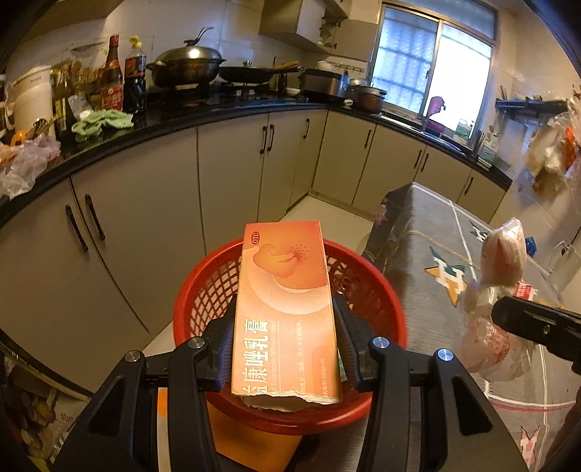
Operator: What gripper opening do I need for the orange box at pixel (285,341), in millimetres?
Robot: Approximately 45 mm.
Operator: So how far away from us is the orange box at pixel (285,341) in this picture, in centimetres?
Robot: Approximately 8.8 cm.
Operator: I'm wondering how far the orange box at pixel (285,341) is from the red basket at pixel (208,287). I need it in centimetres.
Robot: Approximately 14.8 cm.
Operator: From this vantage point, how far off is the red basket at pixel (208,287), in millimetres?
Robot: Approximately 212 mm.
